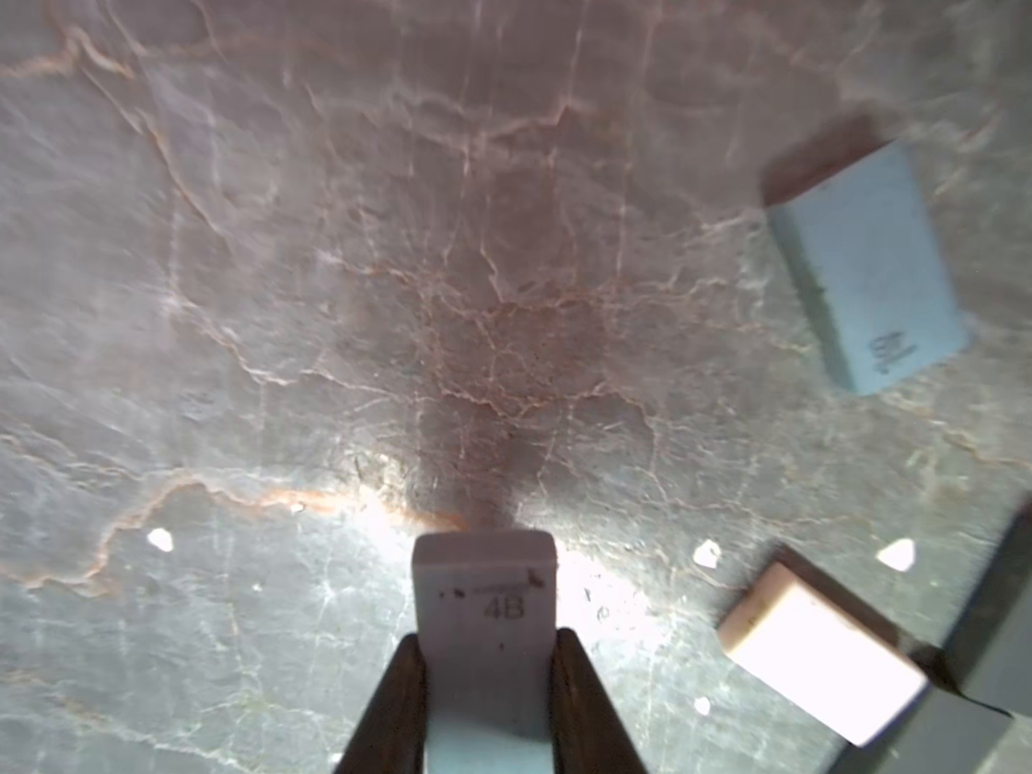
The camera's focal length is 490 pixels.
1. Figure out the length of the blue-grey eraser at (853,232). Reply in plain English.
close to 4.4 cm
